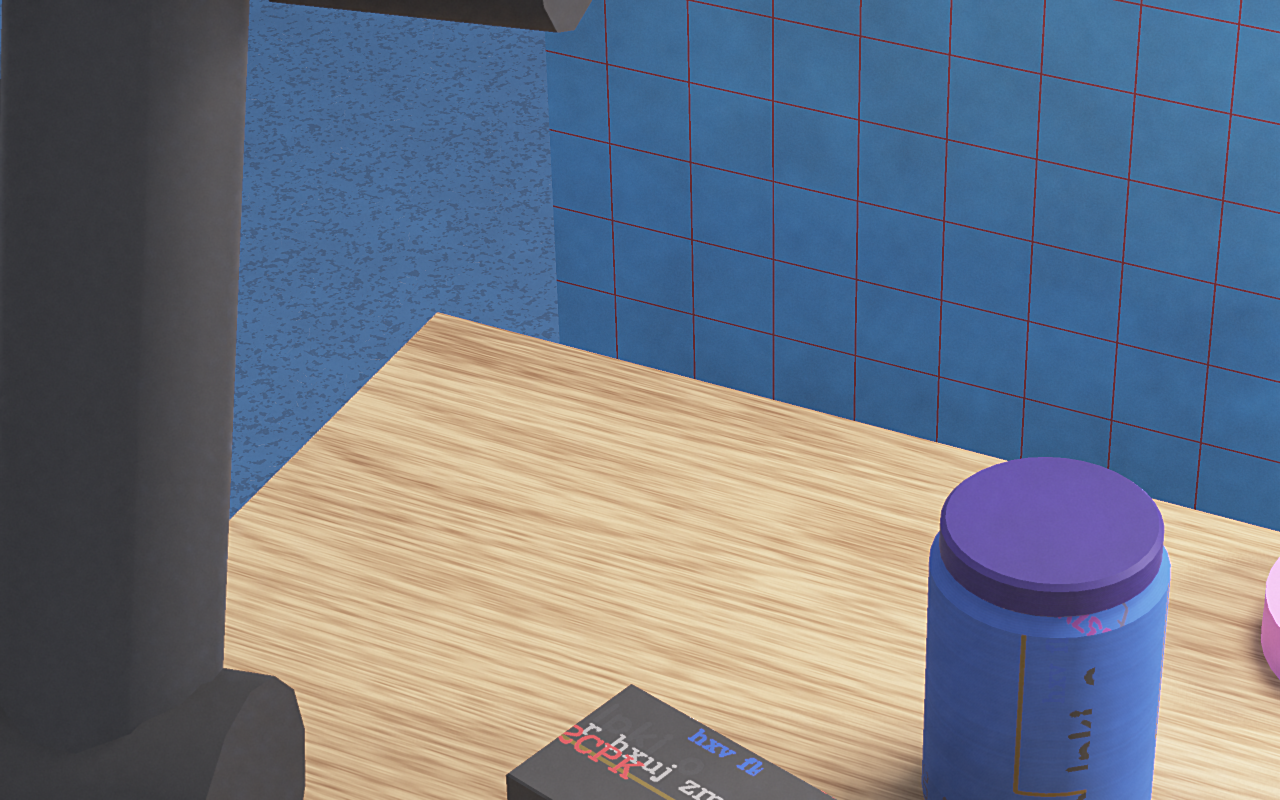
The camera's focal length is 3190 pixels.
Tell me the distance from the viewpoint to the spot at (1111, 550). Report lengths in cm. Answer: 114.5 centimeters
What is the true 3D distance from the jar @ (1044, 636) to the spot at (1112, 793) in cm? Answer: 8.6 centimeters
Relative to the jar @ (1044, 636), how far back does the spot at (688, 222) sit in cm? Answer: 47.8 centimeters
